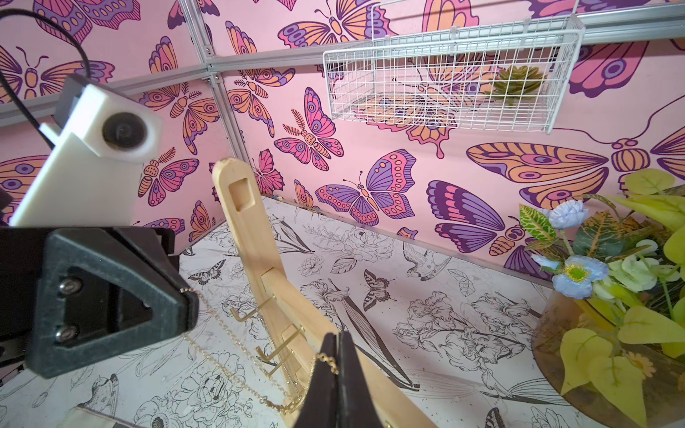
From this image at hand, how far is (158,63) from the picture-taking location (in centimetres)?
60.7

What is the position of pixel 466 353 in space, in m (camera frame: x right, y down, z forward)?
(0.214, 0.219, 0.394)

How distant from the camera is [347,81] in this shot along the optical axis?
519 millimetres

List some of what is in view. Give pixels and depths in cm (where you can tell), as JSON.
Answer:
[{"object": "stand", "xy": [252, 237], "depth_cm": 19.6}, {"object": "necklace", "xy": [237, 377]}]

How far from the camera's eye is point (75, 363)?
110 mm

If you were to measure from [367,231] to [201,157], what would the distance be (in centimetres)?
55.2

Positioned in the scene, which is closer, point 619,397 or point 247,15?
point 619,397

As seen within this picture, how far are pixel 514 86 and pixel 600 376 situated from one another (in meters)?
0.29

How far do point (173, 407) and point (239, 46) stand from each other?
731 millimetres

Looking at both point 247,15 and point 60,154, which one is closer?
point 60,154

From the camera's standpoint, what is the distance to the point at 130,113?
0.13 meters

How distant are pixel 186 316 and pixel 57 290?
0.06m

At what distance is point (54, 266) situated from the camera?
0.11 meters

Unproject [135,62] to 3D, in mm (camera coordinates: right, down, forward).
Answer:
(-476, -326, 569)

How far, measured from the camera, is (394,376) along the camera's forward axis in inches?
15.00

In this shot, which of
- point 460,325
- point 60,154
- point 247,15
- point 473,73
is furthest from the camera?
point 247,15

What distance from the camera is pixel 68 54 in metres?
0.48

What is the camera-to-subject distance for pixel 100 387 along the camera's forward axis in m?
0.42
